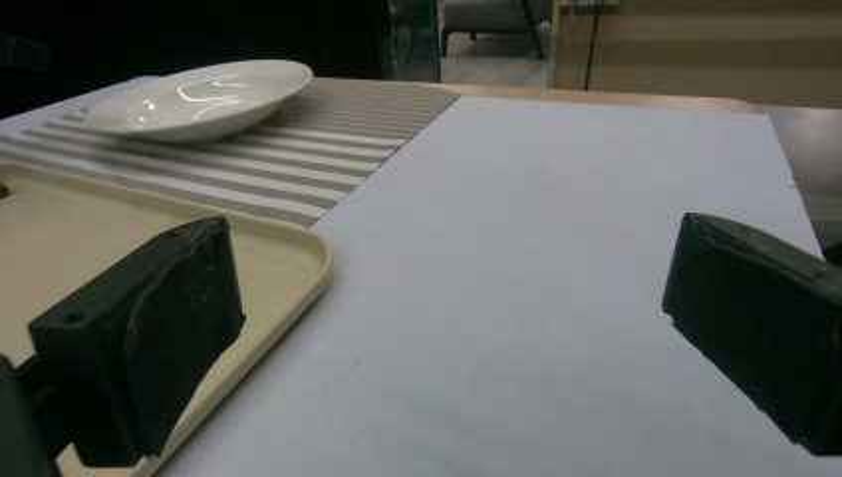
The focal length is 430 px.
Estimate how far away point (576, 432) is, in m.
0.148
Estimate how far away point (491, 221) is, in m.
0.258
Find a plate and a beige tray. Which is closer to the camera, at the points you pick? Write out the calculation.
Plate: at (199, 104), depth ≈ 47.7 cm
Beige tray: at (78, 221), depth ≈ 29.7 cm
Depths: 29.7 < 47.7
Closer to the camera: beige tray
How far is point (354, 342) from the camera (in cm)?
19.1
